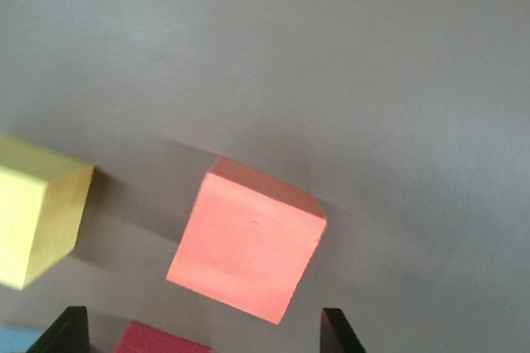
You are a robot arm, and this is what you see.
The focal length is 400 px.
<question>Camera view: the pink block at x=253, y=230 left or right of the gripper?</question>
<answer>right</answer>
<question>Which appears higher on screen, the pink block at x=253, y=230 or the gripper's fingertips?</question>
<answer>The pink block at x=253, y=230</answer>
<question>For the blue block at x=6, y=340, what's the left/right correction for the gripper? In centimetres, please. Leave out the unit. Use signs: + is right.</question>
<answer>-14.4</answer>
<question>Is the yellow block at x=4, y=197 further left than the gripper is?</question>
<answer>Yep</answer>
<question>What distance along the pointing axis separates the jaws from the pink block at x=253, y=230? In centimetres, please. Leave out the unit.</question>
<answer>2.8</answer>
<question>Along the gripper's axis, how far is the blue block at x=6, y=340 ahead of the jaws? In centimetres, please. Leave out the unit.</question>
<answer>10.3</answer>
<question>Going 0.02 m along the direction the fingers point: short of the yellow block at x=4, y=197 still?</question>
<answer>Yep</answer>
